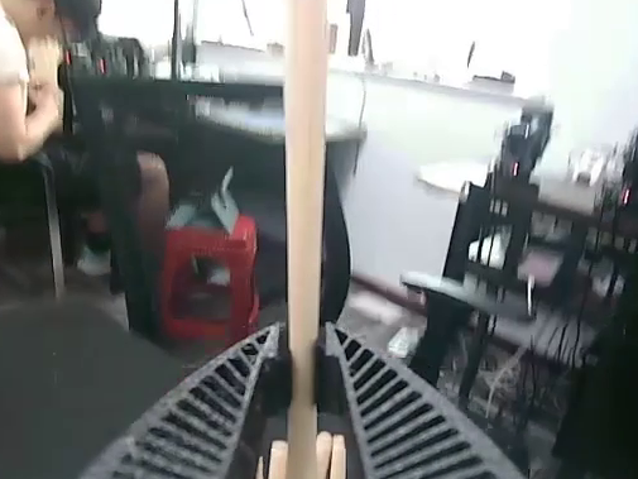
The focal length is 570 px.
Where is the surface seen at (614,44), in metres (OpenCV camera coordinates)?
(0.869, -0.572, 1.664)

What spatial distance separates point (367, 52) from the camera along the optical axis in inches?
89.83

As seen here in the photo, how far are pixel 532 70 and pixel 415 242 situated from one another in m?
0.765

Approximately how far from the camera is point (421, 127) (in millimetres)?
2175

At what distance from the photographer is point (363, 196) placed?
240.2cm

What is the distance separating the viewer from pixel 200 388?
0.103 meters

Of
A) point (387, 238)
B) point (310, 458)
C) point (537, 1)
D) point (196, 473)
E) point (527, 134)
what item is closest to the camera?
point (196, 473)

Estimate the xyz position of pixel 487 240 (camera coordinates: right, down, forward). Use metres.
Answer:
(0.370, 0.003, 1.249)

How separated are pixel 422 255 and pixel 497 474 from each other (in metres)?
2.222

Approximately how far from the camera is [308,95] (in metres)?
0.112

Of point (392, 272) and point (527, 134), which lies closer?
point (527, 134)

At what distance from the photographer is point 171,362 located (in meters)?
0.519

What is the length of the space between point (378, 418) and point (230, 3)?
257.2cm

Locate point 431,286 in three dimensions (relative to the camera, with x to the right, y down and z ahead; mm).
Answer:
(193, 80, 975)

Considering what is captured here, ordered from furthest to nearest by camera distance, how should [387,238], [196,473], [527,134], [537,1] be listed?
[387,238]
[537,1]
[527,134]
[196,473]

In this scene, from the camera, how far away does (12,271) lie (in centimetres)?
185.1

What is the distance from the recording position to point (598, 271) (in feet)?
3.656

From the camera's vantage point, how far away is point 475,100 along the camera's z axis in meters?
2.025

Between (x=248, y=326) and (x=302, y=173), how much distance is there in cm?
147.0

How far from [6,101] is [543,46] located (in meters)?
1.593

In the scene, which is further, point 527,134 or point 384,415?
point 527,134

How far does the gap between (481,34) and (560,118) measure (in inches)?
17.45

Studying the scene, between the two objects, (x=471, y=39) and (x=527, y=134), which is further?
(x=471, y=39)
